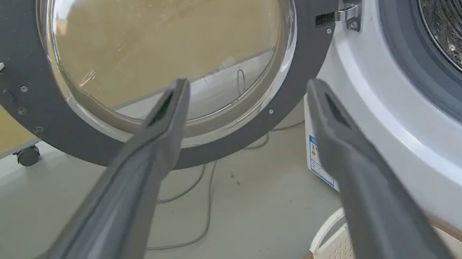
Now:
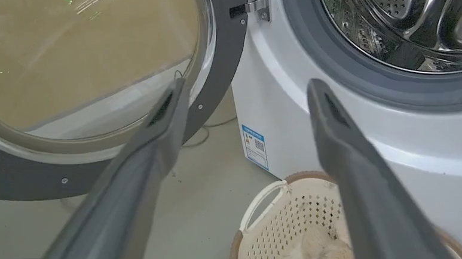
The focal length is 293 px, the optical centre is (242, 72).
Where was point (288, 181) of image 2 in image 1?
hidden
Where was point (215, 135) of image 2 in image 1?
[274, 140]
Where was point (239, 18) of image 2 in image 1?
[325, 26]
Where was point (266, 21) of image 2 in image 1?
[355, 31]
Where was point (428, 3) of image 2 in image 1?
out of view
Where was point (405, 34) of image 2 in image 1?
out of view
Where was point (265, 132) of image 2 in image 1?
hidden
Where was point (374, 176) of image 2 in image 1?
on the gripper
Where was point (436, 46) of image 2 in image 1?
out of view
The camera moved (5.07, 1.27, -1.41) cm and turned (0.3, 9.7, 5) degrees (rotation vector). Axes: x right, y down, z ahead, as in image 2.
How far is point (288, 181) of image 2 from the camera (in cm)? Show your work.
Match in image 1: hidden, so can't triangulate
Depth ≈ 51.4 cm
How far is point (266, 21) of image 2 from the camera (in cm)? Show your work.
Match in image 1: (355, 31)
Lens distortion: small
Without the rotation = (355, 31) rotated by (-0.3, -9.7, -5) degrees = (297, 27)
Shift in x = 297 − 266 = 31 px
Pixels from centre = 297 − 242 = 55 px
Depth = (focal length × move right − pixels from centre × move ahead) / shift = (293 × 5.07 − 55 × (-1.41)) / 31 = (1485.51 − (-77.55)) / 31 = 1563.06 / 31 = 50.4 cm
